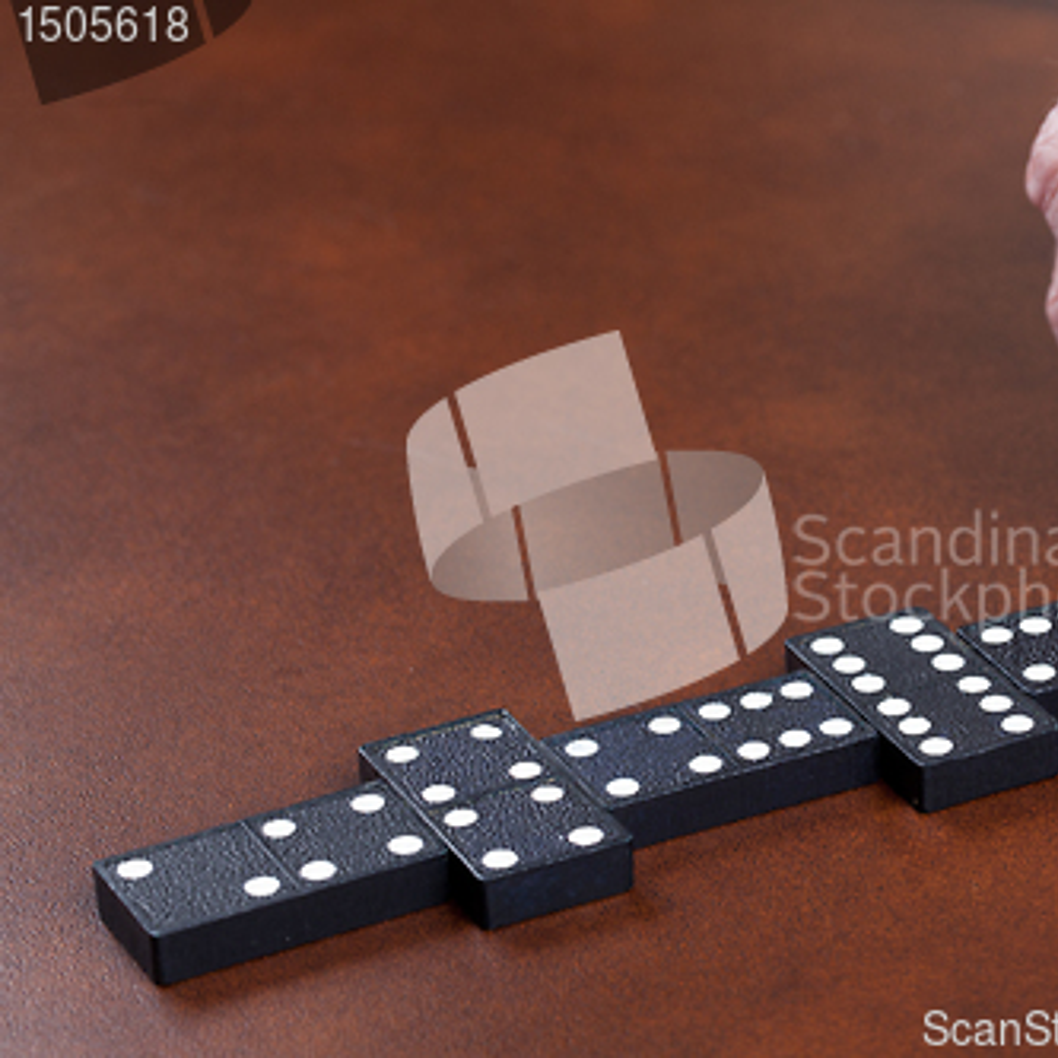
1. the depth at the black domino at column 271, row 881 (mm)? Roughly is fine.
325 mm
2. Estimate the physical length of the black domino at column 271, row 881 from the picture. I need it in mm. Roughly is fine.
39 mm
